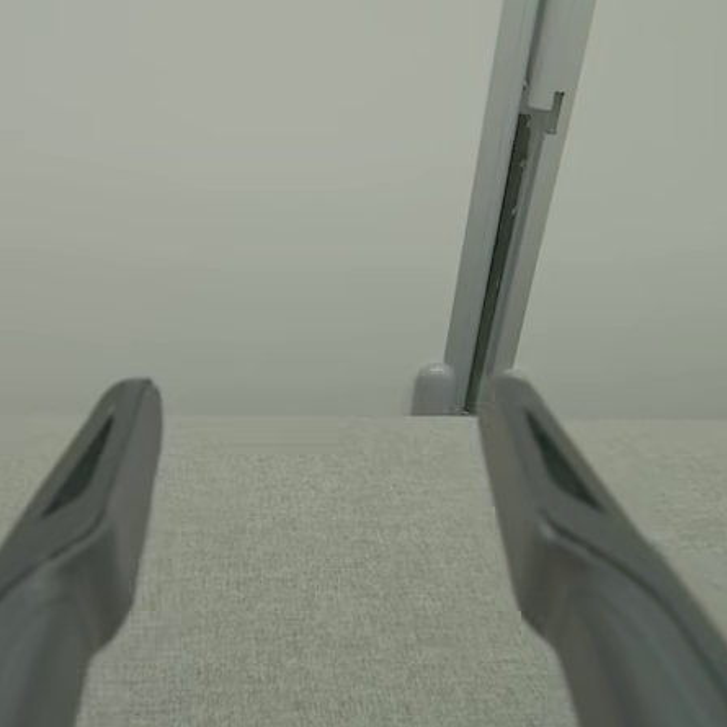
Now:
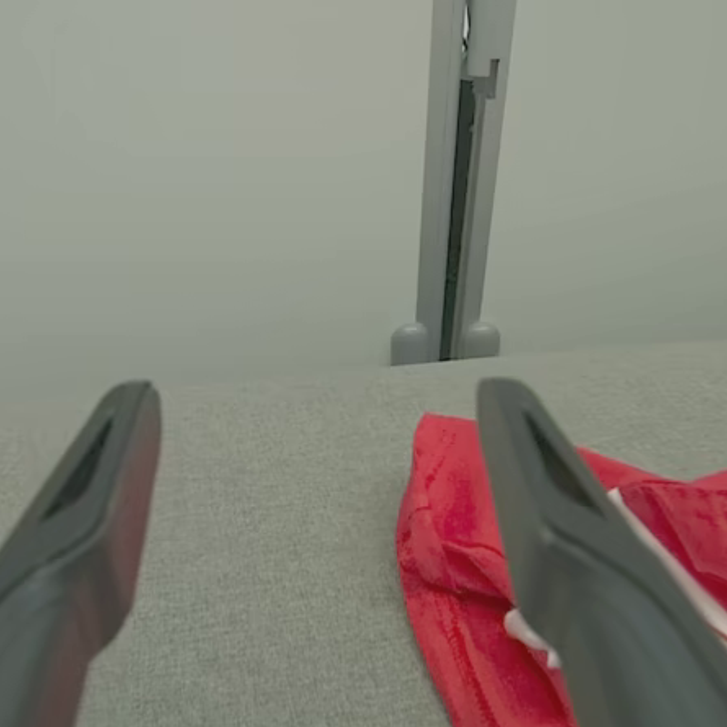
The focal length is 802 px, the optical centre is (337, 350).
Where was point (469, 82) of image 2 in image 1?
[528, 114]
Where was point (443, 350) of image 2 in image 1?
[470, 396]
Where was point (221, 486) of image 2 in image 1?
[215, 546]
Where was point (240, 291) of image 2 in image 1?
[260, 313]
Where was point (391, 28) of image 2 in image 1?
[450, 49]
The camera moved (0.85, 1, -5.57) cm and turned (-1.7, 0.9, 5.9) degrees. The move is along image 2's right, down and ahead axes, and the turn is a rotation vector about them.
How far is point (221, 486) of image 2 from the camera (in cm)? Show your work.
Same point in image 1: (215, 546)
Lens distortion: small
Without the rotation = (215, 546) rotated by (1.7, -0.9, -5.9) degrees = (223, 533)
Disparity in y = 533 - 486 = 47 px
Pixels from centre = 533 - 350 = 183 px
Depth = (focal length * move down - pixels from centre * move ahead) / disparity = (802 * 1 - 183 * (-5.57)) / 47 = (802 - (-1019.31)) / 47 = 1821.31 / 47 = 38.8 cm
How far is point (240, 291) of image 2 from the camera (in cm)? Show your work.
Same point in image 1: (260, 313)
Lens distortion: small
Without the rotation = (260, 313) rotated by (1.7, -0.9, -5.9) degrees = (243, 298)
Disparity in y = 298 - 291 = 7 px, too small to triangulate
Estimated depth ~ 78.8 cm
